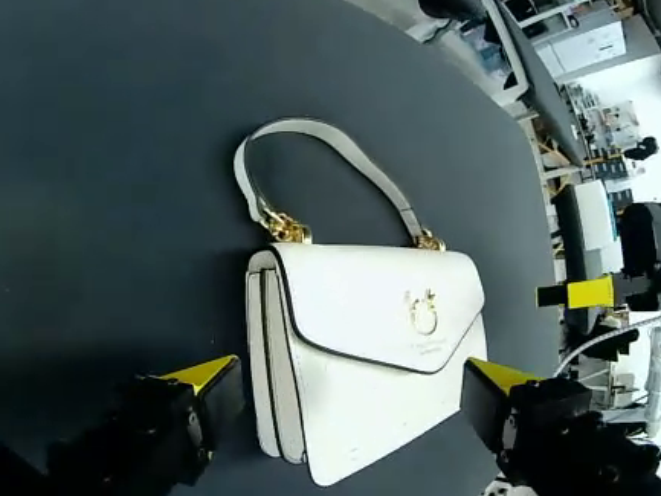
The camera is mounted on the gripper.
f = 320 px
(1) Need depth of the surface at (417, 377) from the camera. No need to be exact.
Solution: about 0.20m
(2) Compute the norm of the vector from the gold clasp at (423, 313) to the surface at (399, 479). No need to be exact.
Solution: about 0.18m
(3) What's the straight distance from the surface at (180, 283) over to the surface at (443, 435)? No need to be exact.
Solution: about 0.30m
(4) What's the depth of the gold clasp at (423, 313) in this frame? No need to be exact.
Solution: about 0.21m
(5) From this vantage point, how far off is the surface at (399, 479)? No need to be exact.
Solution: about 0.25m
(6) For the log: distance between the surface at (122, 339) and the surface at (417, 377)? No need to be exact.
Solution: about 0.19m
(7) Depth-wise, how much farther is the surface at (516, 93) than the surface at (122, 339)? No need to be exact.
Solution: about 1.01m
